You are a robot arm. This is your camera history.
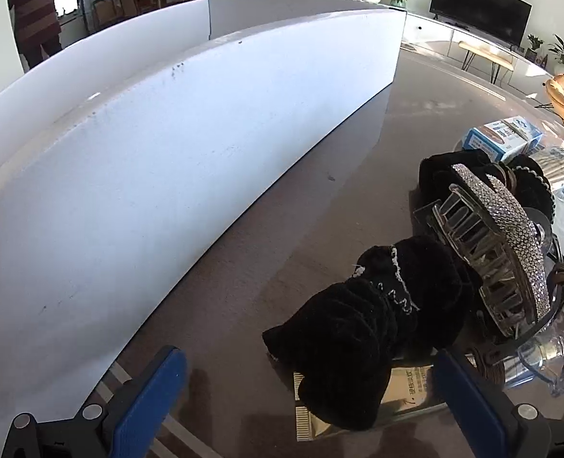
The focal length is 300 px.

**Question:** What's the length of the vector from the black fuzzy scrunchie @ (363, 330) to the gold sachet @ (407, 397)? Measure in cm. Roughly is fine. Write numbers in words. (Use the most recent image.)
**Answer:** Five centimetres.

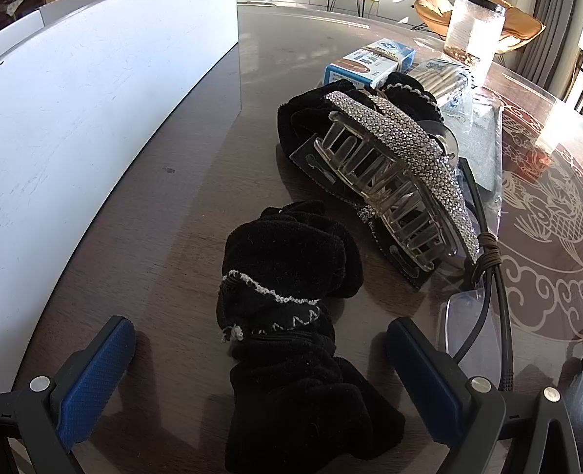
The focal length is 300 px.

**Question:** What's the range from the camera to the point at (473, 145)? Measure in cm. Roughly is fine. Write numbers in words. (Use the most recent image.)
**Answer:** Nineteen centimetres.

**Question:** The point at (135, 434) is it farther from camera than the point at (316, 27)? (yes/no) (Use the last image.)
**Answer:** No.

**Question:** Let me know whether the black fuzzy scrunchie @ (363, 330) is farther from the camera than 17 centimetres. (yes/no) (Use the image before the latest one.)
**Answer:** No.

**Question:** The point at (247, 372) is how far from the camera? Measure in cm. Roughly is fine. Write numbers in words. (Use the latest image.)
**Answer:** Eight centimetres.

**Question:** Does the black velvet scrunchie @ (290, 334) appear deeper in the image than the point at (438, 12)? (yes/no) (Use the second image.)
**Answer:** No.

